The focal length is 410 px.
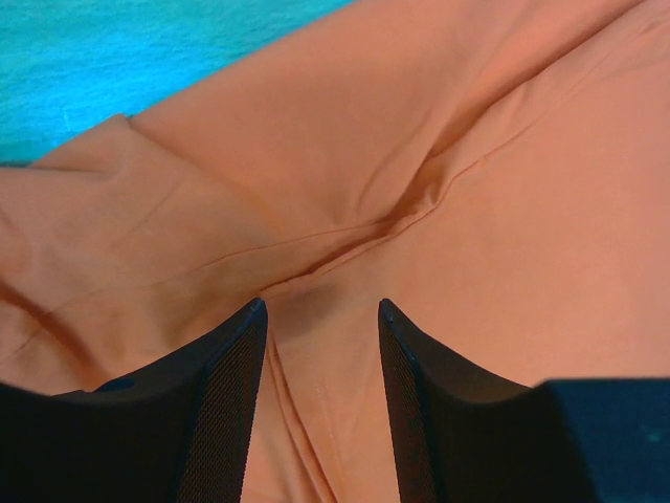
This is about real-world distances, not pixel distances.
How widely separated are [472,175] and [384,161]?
0.157ft

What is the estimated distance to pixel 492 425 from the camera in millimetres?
45

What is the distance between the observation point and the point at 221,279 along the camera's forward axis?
0.165 metres

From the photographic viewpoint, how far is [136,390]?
0.228 feet

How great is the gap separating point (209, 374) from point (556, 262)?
0.658 feet

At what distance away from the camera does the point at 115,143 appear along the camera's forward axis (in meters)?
0.137

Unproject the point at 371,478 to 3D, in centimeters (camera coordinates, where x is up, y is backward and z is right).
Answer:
(-12.8, -23.4, 1.9)

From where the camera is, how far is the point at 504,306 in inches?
8.71

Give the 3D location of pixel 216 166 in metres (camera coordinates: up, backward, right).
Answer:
(0.035, -0.161, -0.048)

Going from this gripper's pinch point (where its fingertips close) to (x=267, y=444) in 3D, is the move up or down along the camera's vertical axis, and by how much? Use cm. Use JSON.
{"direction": "down", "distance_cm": 7.9}

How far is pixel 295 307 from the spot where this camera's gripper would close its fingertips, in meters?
0.036

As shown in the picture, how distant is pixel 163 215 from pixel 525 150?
0.165 metres

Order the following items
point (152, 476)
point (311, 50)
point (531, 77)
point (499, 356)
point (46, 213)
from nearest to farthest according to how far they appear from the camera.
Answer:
1. point (152, 476)
2. point (46, 213)
3. point (311, 50)
4. point (531, 77)
5. point (499, 356)

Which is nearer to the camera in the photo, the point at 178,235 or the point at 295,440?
the point at 178,235

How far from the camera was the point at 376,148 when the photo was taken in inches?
6.75

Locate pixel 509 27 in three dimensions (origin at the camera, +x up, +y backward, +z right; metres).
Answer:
(0.096, -0.170, 0.072)

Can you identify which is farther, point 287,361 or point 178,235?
point 287,361

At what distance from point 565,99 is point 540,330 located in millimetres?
124

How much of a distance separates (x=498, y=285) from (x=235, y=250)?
0.138 m

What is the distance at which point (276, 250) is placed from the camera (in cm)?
17.1

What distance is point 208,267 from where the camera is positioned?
0.159 meters

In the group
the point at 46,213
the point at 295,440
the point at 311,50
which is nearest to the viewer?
the point at 46,213

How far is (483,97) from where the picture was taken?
0.180 metres

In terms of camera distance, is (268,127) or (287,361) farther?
(287,361)

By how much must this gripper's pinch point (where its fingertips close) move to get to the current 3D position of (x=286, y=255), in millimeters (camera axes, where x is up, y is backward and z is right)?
(19, -24, -15)

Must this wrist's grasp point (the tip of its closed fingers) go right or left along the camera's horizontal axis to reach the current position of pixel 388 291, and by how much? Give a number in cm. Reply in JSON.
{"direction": "right", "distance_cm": 3.1}

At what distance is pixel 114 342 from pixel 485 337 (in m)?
0.183
